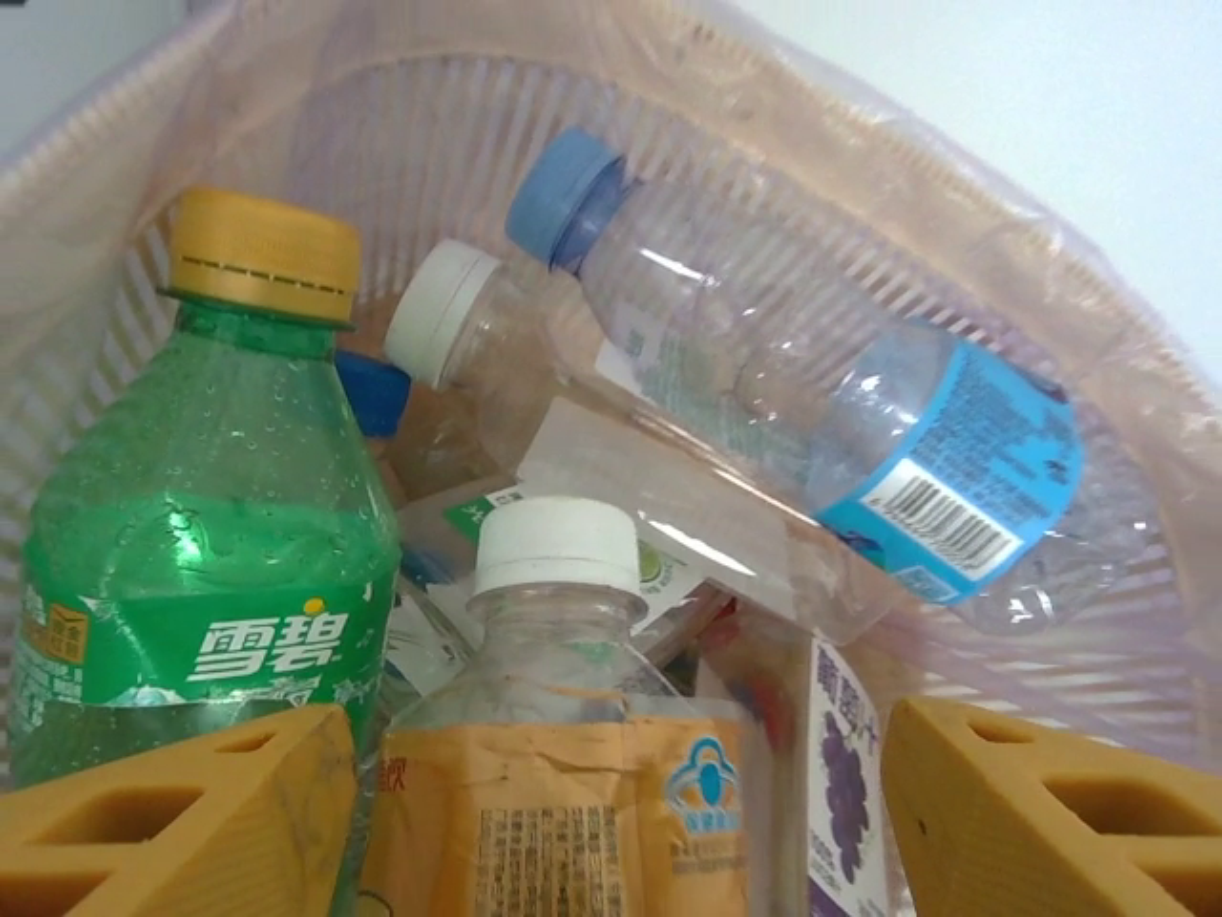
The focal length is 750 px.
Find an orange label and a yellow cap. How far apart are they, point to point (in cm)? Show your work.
Orange label: at (503, 820), depth ≈ 10.3 cm
Yellow cap: at (243, 249), depth ≈ 11.8 cm
Offset in the image plane ≈ 9.4 cm
Depth offset = 11.8 - 10.3 = 1.5 cm
Total distance = √(offset in the image plane² + depth offset²) = √(9.4² + 1.5²) = 9.5 cm
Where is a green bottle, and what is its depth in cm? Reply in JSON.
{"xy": [210, 558], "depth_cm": 11.6}
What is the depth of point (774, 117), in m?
0.17
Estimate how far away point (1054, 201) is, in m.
0.34
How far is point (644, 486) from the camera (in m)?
0.20
